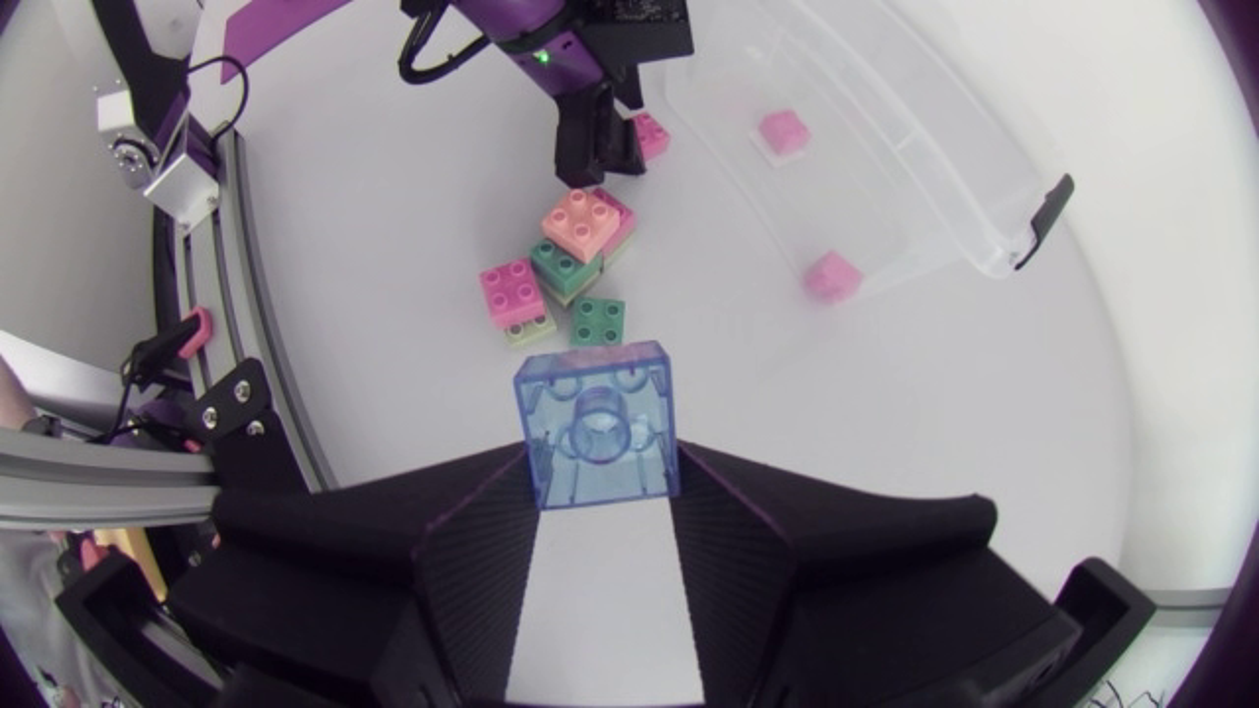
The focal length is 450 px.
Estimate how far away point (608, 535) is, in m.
0.260
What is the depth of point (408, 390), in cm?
27.4
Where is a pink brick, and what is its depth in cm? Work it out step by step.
Pixel: (514, 295)
Endpoints: (502, 267), (521, 323)
Size in pixels = √((521 − 502)² + (323 − 267)²) = 59 px
Physical size ≈ 3.5 cm
Depth = focal length × physical size / size in pixels = 450 × 3.5 / 59 = 26.7 cm
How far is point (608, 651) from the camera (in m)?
0.239
